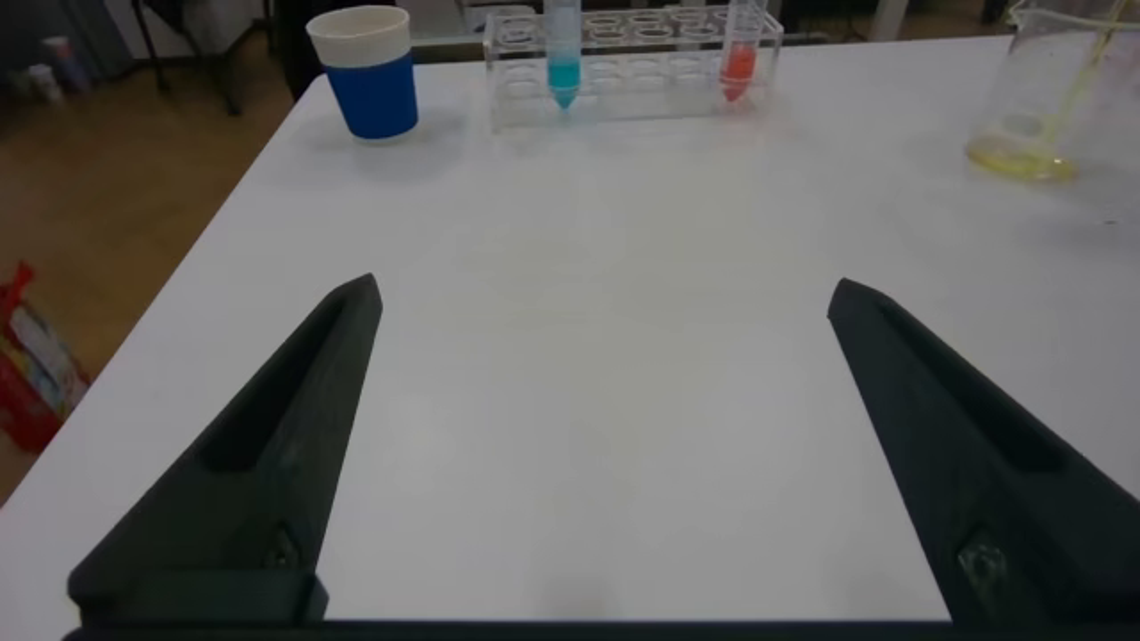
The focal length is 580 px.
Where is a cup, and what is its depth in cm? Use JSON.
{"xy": [362, 36], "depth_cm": 41.4}
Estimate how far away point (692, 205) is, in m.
0.403
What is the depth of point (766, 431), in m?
0.267
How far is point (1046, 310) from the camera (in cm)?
31.7
